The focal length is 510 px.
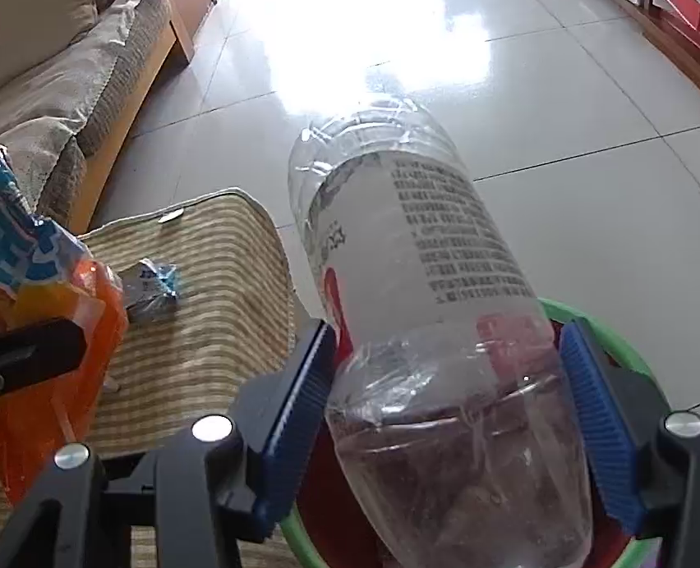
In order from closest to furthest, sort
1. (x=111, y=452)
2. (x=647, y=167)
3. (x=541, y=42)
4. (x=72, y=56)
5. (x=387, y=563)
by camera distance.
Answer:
1. (x=111, y=452)
2. (x=387, y=563)
3. (x=647, y=167)
4. (x=72, y=56)
5. (x=541, y=42)

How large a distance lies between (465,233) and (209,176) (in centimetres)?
125.3

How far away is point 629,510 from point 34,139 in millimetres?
1142

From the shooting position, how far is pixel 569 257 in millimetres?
839

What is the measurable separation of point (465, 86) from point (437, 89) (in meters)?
0.075

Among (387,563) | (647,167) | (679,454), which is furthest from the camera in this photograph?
(647,167)

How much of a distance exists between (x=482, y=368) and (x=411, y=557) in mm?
49

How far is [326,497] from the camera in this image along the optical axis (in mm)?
344

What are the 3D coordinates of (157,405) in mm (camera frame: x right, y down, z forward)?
(-141, 91, 341)

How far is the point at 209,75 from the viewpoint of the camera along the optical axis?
167.9 cm

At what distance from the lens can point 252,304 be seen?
0.415m

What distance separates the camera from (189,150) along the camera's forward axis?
139.1 centimetres

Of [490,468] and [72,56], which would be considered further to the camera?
[72,56]

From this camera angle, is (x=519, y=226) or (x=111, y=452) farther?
(x=519, y=226)

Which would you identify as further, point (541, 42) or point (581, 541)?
point (541, 42)

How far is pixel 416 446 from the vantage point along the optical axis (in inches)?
4.03

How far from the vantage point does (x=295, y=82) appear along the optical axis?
4.817 ft

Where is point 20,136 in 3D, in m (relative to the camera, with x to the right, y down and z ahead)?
(-0.738, -0.274, 0.903)

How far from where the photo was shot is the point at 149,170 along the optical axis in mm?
1387

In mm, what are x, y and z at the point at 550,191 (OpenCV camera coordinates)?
(396, -180, 939)

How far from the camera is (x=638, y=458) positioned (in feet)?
0.227

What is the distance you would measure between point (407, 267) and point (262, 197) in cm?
109.7

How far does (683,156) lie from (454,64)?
2.296ft
